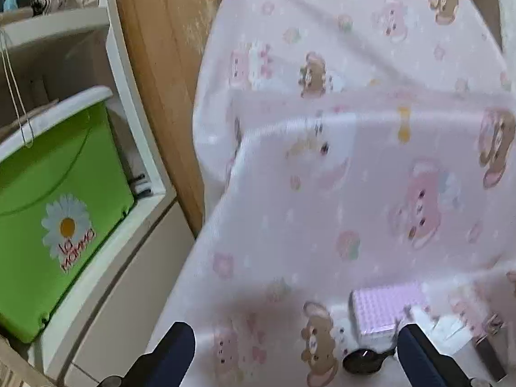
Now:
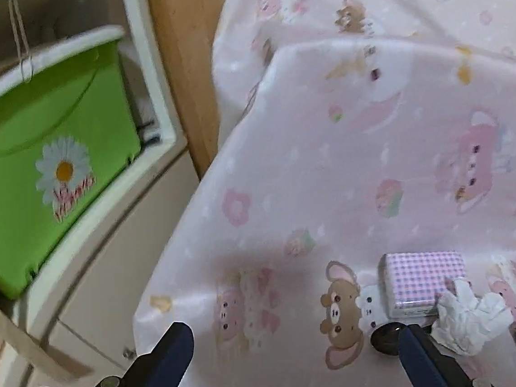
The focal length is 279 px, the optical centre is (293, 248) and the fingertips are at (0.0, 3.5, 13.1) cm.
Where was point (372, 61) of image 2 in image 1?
[321, 138]
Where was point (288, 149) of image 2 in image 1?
[260, 218]
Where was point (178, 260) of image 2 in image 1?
[180, 308]
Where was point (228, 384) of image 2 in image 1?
out of view
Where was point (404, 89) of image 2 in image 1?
[351, 156]
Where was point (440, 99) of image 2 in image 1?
[384, 158]
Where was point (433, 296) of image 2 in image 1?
[394, 323]
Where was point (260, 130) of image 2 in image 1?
[236, 206]
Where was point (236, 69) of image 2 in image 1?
[213, 142]
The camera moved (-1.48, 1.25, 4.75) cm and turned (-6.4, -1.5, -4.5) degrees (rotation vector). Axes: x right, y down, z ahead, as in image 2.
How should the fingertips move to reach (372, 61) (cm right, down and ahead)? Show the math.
In image 1: (321, 138)
Lens distortion: too large to triangulate
Depth by eye ~ 13.7 cm
Right of the camera ~ 4.8 cm
Down from the camera ~ -11.5 cm
From the fingertips = (right, down, depth) - fingertips = (4.8, -11.5, 13.7) - (0.0, 3.5, 13.1) = (4.8, -15.0, 0.6) cm
Between the fingers? no
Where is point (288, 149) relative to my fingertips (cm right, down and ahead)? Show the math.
In image 1: (260, 218)
Lens distortion: too large to triangulate
Depth by eye ~ 17.2 cm
Right of the camera ~ -0.3 cm
Down from the camera ~ -6.4 cm
From the fingertips = (right, down, depth) - fingertips = (-0.3, -6.4, 17.2) - (0.0, 3.5, 13.1) = (-0.3, -9.9, 4.1) cm
Between the fingers? no
